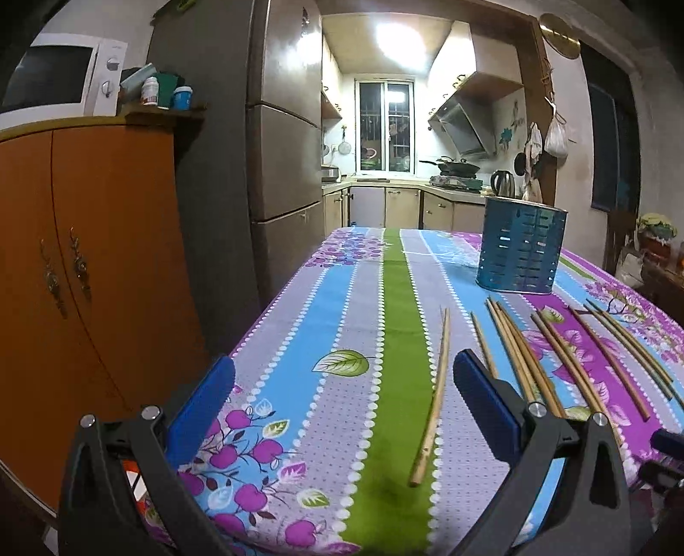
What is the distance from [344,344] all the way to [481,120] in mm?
2341

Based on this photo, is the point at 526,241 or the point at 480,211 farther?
the point at 480,211

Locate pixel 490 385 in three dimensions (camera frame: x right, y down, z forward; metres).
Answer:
(0.054, 0.039, 0.080)

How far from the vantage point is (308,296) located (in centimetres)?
35.6

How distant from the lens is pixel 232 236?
2.462ft

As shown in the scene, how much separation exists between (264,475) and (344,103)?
11.979 feet

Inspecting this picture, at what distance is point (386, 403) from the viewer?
182mm

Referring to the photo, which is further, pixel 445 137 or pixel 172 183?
pixel 445 137

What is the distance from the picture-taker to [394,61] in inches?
89.16

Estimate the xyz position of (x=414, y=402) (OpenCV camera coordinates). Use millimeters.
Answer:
(55, 95, 180)

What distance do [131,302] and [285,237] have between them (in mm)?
516

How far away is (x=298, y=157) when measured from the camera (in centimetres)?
87.0

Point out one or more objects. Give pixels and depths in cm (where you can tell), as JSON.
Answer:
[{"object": "single chopstick", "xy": [437, 399], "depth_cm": 17.8}, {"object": "microwave", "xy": [55, 80]}, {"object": "holder", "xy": [522, 248], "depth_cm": 32.3}, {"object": "orange cabinet", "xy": [85, 257]}, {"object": "tall fridge", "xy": [274, 128], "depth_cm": 67.8}]

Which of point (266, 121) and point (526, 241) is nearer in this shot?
point (526, 241)

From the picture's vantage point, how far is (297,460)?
136mm

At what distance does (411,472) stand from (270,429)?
0.325 ft

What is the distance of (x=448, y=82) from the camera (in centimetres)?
170.1

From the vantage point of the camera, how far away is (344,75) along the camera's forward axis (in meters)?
2.74
